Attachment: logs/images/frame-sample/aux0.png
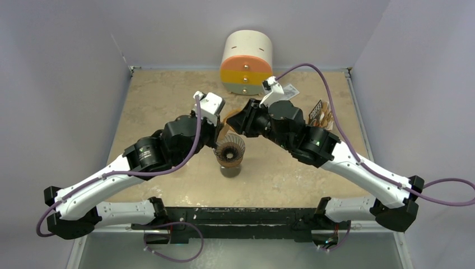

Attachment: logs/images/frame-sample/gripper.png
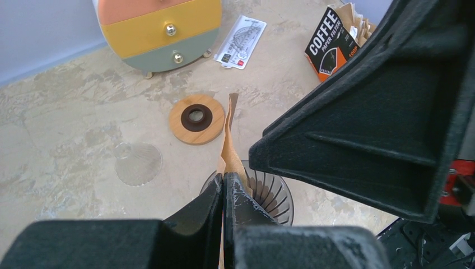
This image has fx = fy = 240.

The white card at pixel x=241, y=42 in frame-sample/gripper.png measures 0.080 metres across.
